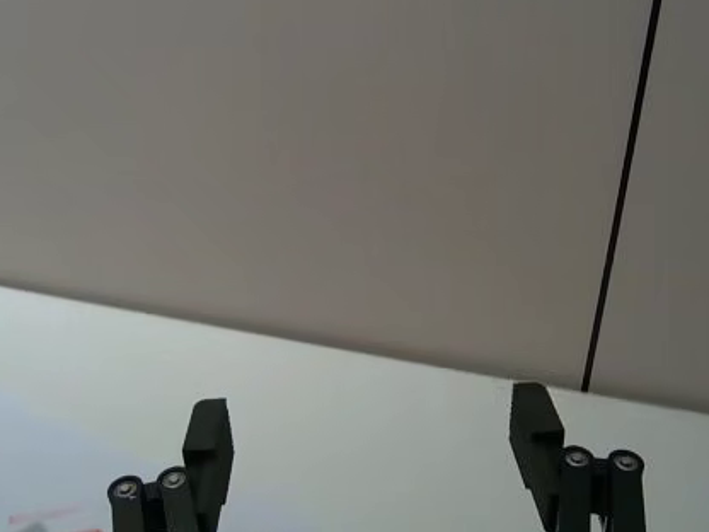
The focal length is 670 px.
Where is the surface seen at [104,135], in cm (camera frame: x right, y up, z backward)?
(-18.4, 9.6, -49.0)

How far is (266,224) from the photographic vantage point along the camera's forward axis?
0.481 m

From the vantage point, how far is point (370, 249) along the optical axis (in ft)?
1.510

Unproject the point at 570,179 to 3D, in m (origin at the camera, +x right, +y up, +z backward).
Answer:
(0.123, 0.049, -0.380)

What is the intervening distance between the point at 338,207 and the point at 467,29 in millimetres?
147

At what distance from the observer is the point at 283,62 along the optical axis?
40.8cm

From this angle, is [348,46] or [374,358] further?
[374,358]

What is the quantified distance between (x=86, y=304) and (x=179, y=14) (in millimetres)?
254

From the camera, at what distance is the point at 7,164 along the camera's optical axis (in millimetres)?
532

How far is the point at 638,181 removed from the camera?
0.366m

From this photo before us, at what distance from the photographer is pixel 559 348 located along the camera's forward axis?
44.5 centimetres

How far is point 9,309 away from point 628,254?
0.466 m

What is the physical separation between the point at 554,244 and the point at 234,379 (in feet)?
0.765

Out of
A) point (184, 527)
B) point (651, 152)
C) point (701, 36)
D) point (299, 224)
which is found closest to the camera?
point (184, 527)

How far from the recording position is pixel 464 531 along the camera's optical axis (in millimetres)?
363

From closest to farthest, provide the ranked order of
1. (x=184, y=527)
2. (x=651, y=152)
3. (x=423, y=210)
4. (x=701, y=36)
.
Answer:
(x=184, y=527), (x=701, y=36), (x=651, y=152), (x=423, y=210)

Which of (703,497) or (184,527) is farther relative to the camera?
(703,497)

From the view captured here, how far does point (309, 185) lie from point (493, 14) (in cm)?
16.5

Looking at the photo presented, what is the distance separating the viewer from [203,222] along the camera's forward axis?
49.8 cm

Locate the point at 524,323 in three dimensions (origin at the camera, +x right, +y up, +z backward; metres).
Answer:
(0.112, -0.037, -0.445)

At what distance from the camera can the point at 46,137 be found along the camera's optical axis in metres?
0.508

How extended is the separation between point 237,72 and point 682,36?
0.256m
